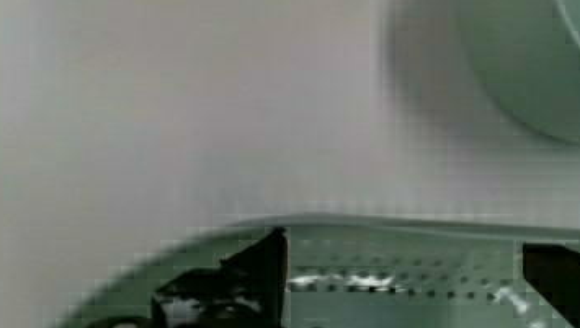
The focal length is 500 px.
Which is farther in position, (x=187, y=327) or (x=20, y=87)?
(x=20, y=87)

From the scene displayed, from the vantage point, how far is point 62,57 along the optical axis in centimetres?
20.3

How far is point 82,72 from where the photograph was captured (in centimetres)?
20.3

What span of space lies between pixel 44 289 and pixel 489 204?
0.602ft

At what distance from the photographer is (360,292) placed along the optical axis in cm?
20.0

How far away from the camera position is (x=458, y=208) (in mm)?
208

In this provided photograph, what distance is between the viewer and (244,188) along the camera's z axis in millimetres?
203

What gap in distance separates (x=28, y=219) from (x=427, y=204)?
0.161 metres

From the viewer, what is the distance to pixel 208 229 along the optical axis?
20.4 centimetres

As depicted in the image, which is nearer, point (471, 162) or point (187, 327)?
point (187, 327)

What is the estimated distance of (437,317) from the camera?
0.658ft

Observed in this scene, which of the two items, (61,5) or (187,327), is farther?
(61,5)

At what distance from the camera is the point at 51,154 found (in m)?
0.204

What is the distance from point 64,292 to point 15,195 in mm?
44

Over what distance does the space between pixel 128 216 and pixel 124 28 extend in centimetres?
7.5

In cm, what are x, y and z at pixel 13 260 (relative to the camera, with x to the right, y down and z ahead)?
(-11.0, 3.8, 20.6)

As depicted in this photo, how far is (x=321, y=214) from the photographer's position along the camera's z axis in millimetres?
205

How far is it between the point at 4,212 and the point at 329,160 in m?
0.131

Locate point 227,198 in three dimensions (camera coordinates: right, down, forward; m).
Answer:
(-0.025, 0.014, 0.203)

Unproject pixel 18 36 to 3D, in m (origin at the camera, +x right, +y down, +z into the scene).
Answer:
(-0.108, -0.051, 0.204)

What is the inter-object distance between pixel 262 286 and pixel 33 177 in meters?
0.130
